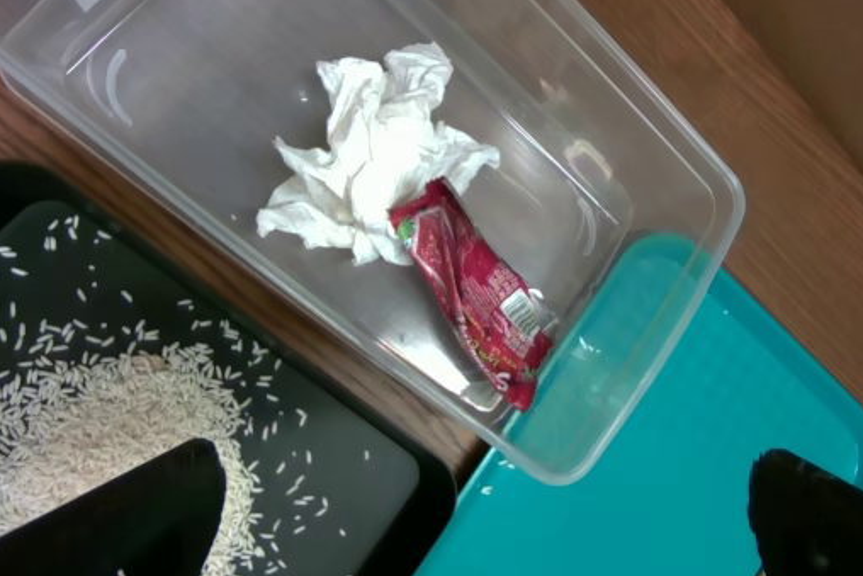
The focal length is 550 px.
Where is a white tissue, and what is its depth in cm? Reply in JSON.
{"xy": [391, 152], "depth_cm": 27.5}
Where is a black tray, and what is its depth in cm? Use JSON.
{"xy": [391, 493], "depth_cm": 31.7}
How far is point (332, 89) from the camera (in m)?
0.286
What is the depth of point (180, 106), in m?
0.289
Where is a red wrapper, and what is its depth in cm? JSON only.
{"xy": [481, 291], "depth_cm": 31.0}
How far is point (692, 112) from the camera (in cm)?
41.8
